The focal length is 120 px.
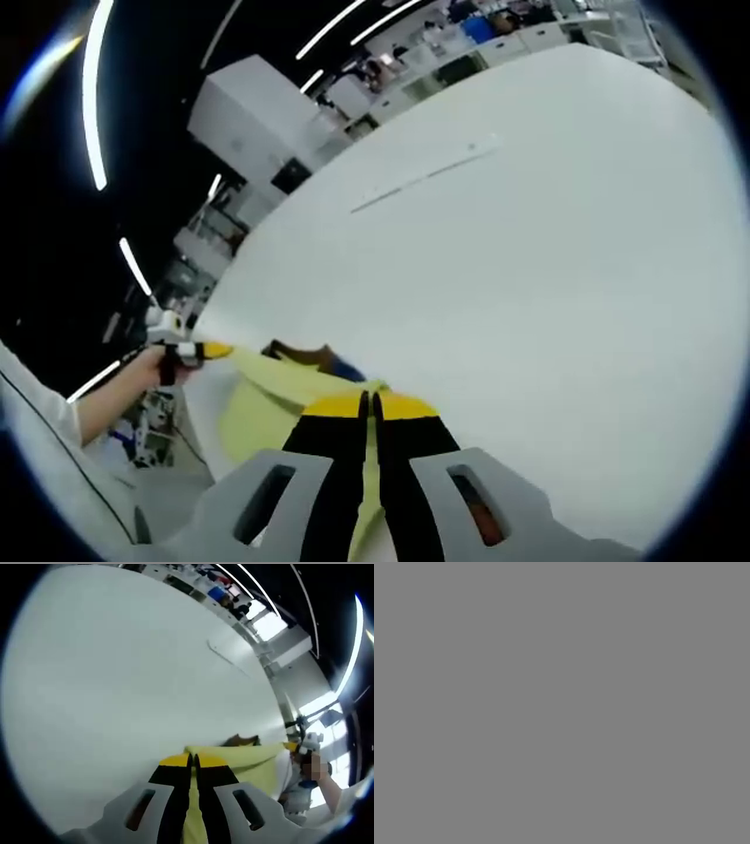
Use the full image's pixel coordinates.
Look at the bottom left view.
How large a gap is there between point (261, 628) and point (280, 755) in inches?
284.75

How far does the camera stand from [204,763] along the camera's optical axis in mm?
90

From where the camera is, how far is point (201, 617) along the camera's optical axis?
1.645 ft

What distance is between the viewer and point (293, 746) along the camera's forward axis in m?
0.284

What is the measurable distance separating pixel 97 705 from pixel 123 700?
1.48 inches

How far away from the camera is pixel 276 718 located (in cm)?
58.0

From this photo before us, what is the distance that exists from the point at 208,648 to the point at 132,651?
25.6 centimetres

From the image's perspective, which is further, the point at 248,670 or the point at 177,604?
the point at 248,670

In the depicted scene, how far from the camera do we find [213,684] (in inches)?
11.37

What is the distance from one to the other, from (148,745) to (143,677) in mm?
99

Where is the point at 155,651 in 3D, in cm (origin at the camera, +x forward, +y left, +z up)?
(21.6, 6.9, 9.3)

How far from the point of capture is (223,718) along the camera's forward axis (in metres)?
0.259

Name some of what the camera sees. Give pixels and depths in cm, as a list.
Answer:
- pale yellow garment (251, 760): 16.8 cm
- white table (129, 681): 15.9 cm

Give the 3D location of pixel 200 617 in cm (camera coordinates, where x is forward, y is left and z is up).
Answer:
(48.8, -3.8, 39.4)

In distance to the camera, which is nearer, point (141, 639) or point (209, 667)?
point (141, 639)

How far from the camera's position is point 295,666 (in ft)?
11.930

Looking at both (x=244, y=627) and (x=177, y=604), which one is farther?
(x=244, y=627)

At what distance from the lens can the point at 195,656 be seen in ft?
0.960
